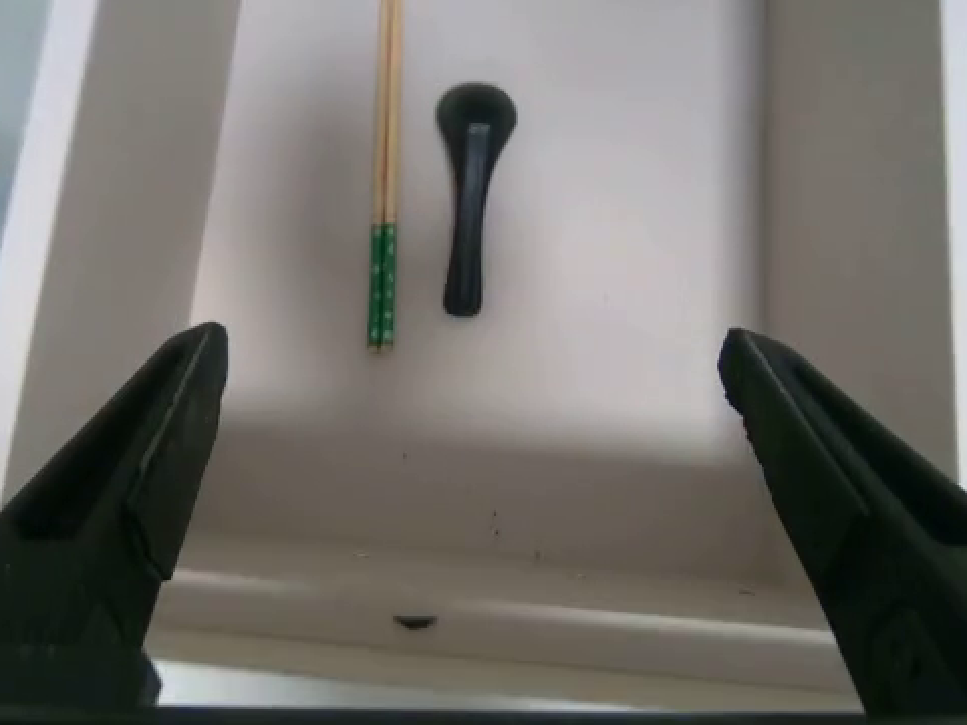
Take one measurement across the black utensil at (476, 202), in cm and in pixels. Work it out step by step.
True size ≈ 13.9 cm
Edge pixels: (476, 83), (476, 313)
Size in pixels = 313 - 83 = 230 px
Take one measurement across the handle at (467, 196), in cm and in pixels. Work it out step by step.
True size ≈ 11.2 cm
Edge pixels: (462, 315), (471, 126)
Size in pixels = sqrt((471 - 462)^2 + (315 - 126)^2) = 189 px
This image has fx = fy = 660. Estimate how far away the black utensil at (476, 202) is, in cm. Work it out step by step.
Distance from the camera = focal length * true size / size in pixels = 660 * 13.9 / 230 = 39.9 cm
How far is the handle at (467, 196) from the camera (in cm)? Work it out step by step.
Distance from the camera = focal length * true size / size in pixels = 660 * 11.2 / 189 = 39.1 cm
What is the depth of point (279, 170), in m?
0.405
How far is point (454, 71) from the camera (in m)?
0.408
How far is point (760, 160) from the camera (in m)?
0.390
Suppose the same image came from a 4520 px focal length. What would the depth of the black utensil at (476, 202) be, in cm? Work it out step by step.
Distance from the camera = focal length * true size / size in pixels = 4520 * 13.9 / 230 = 273.2 cm
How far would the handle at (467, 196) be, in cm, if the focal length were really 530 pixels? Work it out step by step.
Distance from the camera = focal length * true size / size in pixels = 530 * 11.2 / 189 = 31.4 cm
